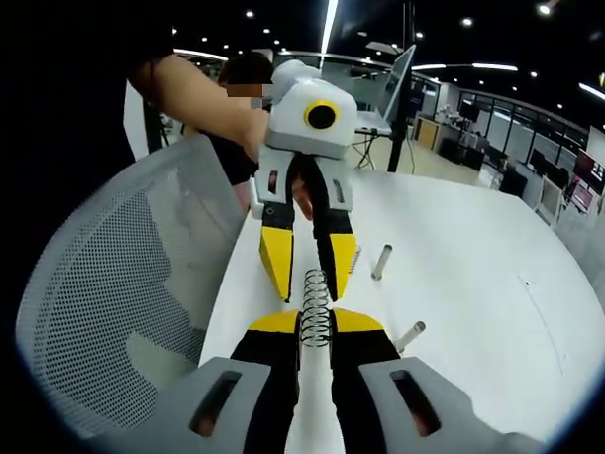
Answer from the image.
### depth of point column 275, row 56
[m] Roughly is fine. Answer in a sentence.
It's about 4.30 m away.

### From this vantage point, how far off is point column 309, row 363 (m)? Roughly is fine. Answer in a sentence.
I'd estimate 0.19 m.

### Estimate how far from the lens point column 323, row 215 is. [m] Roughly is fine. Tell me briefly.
Approximately 0.16 m.

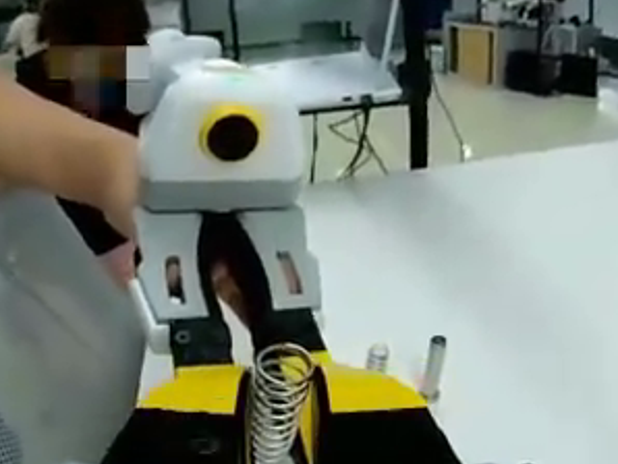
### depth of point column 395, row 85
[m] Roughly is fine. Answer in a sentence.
It's about 0.54 m away.

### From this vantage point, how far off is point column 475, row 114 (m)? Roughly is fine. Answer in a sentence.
I'd estimate 3.74 m.

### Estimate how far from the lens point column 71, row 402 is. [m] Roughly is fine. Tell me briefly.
Approximately 0.27 m.

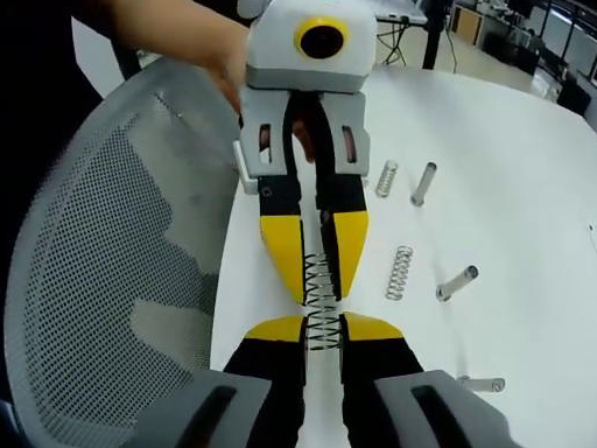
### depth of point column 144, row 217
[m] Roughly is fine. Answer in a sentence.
It's about 0.21 m away.

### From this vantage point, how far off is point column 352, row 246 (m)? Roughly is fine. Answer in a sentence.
I'd estimate 0.13 m.

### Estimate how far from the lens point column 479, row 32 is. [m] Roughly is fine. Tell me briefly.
Approximately 2.47 m.

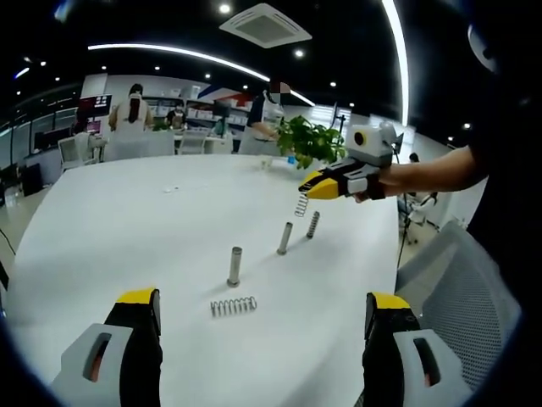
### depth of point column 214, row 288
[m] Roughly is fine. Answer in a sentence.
It's about 0.21 m away.

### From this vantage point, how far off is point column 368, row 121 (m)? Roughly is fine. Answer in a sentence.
I'd estimate 3.86 m.

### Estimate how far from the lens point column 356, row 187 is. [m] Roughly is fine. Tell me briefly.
Approximately 0.25 m.

